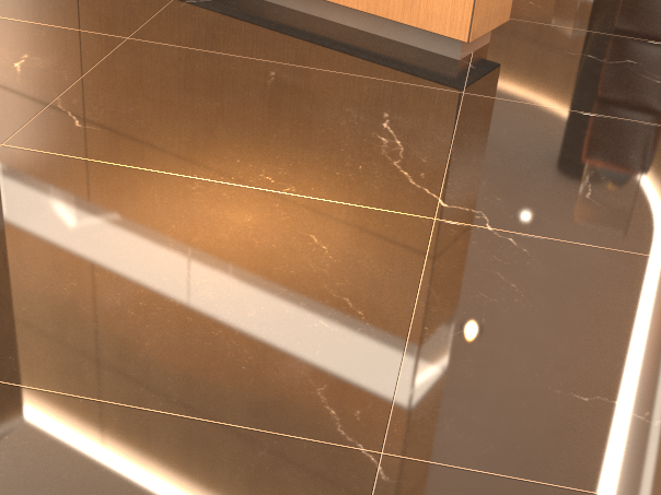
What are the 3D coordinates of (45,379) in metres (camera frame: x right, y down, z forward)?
(-0.61, 0.28, 2.14)

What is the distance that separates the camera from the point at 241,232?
2702 mm

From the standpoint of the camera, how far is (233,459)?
1971mm

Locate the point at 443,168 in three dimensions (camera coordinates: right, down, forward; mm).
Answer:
(368, -256, 3128)

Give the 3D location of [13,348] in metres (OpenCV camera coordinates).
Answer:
(-0.70, 0.22, 2.22)

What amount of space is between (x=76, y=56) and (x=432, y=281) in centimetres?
182

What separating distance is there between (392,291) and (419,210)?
446mm

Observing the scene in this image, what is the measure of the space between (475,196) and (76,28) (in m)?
1.85

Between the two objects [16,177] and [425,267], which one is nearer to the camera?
[425,267]

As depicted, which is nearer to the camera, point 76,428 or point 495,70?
point 76,428

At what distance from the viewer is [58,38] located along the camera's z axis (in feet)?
12.4

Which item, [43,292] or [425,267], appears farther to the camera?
[425,267]

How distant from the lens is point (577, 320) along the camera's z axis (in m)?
2.46

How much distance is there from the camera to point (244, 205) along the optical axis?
282cm

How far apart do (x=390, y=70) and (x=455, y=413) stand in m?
1.99

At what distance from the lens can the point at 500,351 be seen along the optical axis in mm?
2332

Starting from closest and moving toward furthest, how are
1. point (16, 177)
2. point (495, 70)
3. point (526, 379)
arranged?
point (526, 379) < point (16, 177) < point (495, 70)

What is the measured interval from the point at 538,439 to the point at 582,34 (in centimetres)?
281

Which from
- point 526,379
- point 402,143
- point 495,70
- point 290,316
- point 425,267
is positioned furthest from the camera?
point 495,70

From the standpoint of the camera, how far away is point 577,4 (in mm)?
4790

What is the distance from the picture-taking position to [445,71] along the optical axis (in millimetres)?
3857

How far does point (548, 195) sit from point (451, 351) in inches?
36.2

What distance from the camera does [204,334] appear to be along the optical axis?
2304 mm
